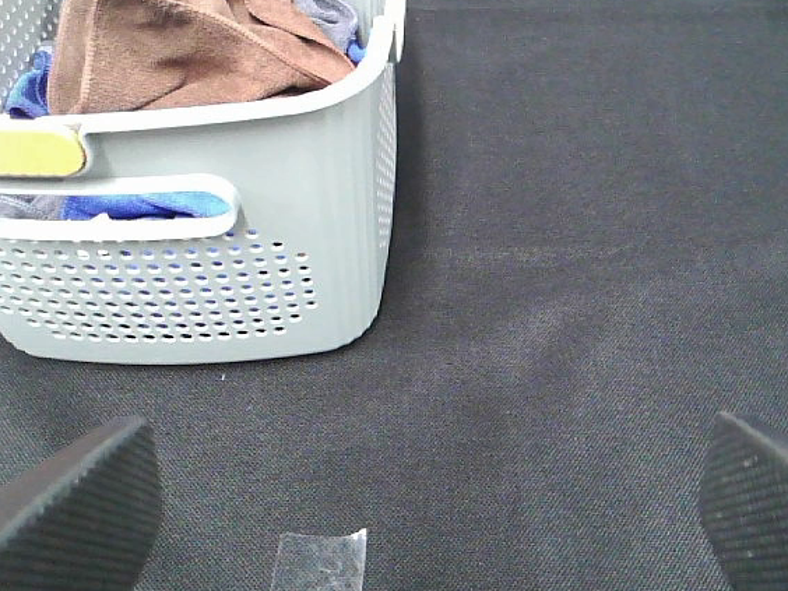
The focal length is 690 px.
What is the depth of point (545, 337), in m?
0.435
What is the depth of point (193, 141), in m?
0.279
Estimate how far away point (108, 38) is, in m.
0.440
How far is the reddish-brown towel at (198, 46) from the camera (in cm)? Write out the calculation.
Actual size ≈ 19.0 cm
Opposite edges: (55, 46), (337, 46)
Size in the image = 337 - 55 = 282 px
Depth = focal length × actual size / size in the image = 690 × 19.0 / 282 = 46.5 cm
